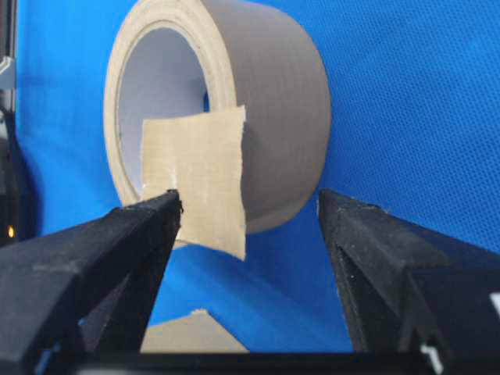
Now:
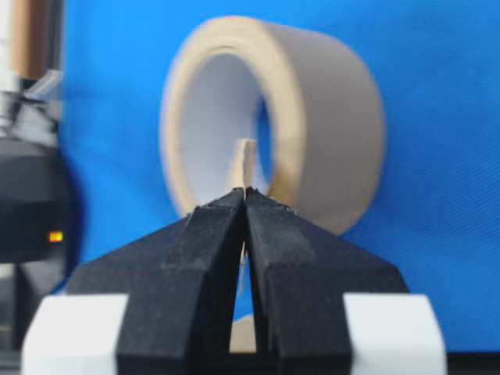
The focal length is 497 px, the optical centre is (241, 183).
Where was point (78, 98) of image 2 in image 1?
[31, 86]
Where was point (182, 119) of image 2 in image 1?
[120, 101]
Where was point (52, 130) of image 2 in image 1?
[6, 120]
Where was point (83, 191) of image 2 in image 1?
[38, 182]
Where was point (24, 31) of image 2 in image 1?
out of view
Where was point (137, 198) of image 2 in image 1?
[90, 188]
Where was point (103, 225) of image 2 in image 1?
[58, 217]
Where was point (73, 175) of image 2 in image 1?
[28, 166]
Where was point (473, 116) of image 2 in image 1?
[416, 89]
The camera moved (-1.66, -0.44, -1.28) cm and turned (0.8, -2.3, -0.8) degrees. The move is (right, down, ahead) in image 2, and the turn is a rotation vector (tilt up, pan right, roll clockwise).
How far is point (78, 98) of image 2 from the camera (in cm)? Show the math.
Same point in image 1: (31, 86)
Lens distortion: small
Without the rotation = (31, 86) rotated by (-0.8, 2.3, 0.8) degrees = (56, 92)
Shift in x = 56 - 78 = -22 px
Pixels from centre = 56 - 241 = -185 px
Depth = (focal length × move right - pixels from centre × move ahead) / shift = (497 × (-1.66) - (-185) × (-1.28)) / (-22) = (-825.02 - 236.8) / (-22) = -1061.82 / (-22) = 48.3 cm
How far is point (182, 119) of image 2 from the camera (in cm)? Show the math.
Same point in image 1: (120, 101)
Lens distortion: small
Without the rotation = (120, 101) rotated by (-0.8, 2.3, 0.8) degrees = (142, 107)
Shift in x = 142 - 182 = -40 px
Pixels from centre = 142 - 241 = -99 px
Depth = (focal length × move right - pixels from centre × move ahead) / shift = (497 × (-1.66) - (-99) × (-1.28)) / (-40) = (-825.02 - 126.72) / (-40) = -951.74 / (-40) = 23.8 cm
